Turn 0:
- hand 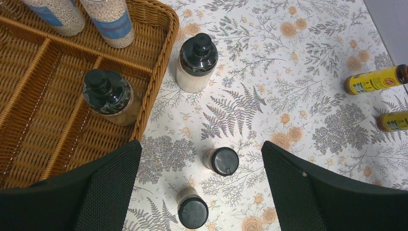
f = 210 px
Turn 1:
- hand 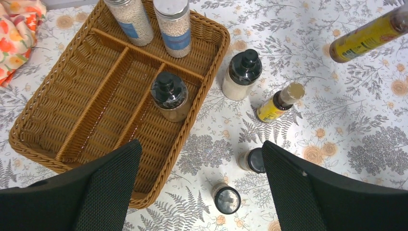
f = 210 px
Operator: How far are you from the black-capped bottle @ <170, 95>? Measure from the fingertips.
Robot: 20.0 cm
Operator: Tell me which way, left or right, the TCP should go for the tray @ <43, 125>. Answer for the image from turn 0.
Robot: left
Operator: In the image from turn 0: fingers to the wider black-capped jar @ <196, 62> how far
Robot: 18.3 cm
